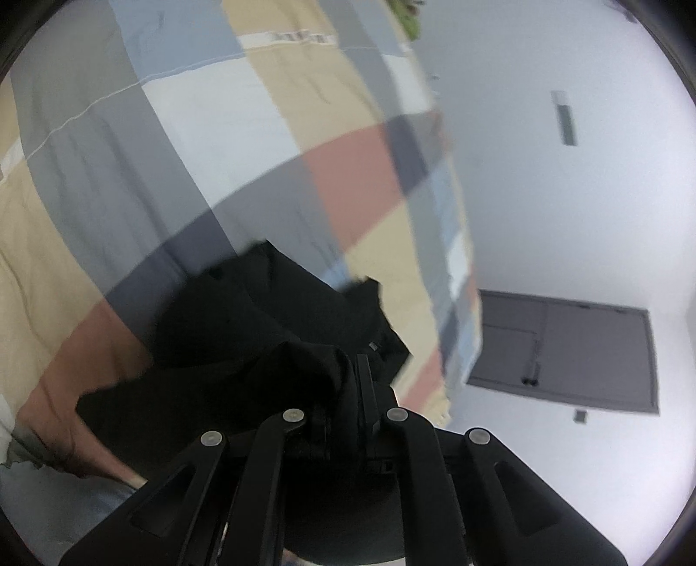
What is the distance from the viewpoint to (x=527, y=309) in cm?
176.7

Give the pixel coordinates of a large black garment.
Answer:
(261,331)

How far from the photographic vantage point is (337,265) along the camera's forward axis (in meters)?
0.46

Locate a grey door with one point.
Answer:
[570,353]

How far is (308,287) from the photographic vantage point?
341 mm

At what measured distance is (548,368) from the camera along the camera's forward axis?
4.376 ft

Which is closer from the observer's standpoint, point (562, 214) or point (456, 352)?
point (456, 352)

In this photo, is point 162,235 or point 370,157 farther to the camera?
point 370,157

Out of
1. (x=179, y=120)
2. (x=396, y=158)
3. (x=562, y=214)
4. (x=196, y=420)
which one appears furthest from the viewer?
(x=562, y=214)

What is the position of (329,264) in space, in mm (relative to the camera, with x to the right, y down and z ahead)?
(-21, -44, 441)

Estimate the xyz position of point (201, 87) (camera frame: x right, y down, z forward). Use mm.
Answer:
(-181, -262, 233)

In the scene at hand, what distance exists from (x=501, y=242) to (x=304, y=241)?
1.87 metres

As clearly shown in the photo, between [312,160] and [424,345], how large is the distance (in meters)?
0.58

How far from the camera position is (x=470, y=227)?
72.40 inches

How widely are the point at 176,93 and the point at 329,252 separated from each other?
340mm

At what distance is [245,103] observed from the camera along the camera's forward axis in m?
0.28

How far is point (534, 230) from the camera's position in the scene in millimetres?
1498

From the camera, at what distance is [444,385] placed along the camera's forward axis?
0.93 metres

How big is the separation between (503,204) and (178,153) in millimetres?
1901

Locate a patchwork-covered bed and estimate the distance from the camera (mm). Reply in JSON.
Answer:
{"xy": [183, 144], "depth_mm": 239}

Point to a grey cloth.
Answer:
[57, 514]
